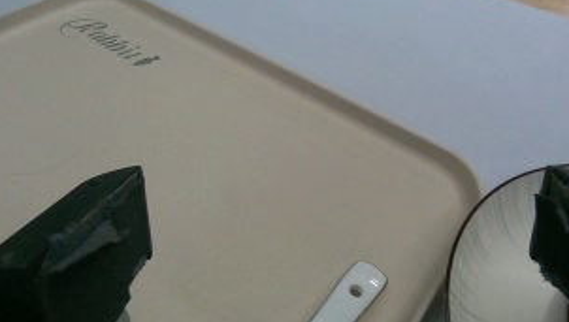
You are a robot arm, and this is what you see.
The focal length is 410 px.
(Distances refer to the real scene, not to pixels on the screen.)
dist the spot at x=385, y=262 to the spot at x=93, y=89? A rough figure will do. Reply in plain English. The actual distance between the spot at x=385, y=262 and the spot at x=93, y=89 is close to 225 mm.
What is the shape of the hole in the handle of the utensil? Round or oval
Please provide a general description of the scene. A beige tray with a raised rim and the word "Rabbit" printed near one corner rests on a pale surface. The end of a white handle lies over the tray, and a whitish dish with a dark rim is partly visible on the right. Dark gripper fingers intrude from the left and right edges of the image.
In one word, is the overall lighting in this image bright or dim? Dim
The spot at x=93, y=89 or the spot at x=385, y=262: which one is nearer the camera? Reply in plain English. Checking the spot at x=93, y=89 against the spot at x=385, y=262, the one with less depth is the spot at x=385, y=262.
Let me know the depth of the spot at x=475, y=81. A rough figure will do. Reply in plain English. Relative to the camera, the spot at x=475, y=81 sits at a depth of 295 mm.
